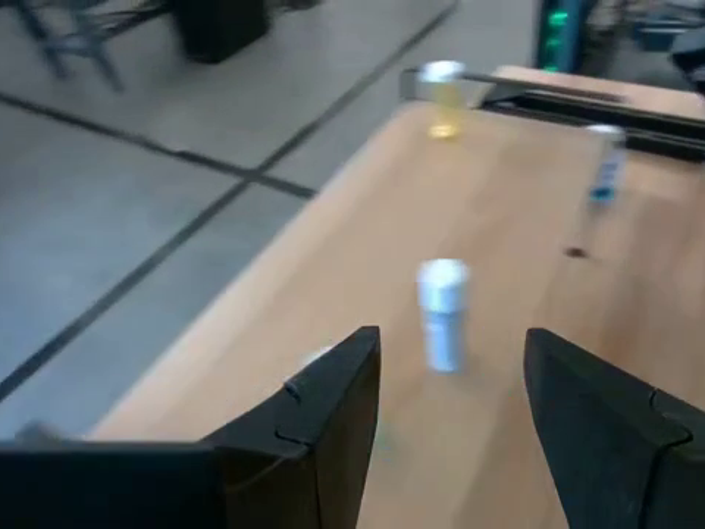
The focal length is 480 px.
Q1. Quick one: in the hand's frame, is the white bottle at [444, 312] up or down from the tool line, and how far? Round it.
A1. The gripper should go 4 centimeters down.

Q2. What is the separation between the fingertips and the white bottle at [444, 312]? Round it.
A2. 12 centimeters, roughly.

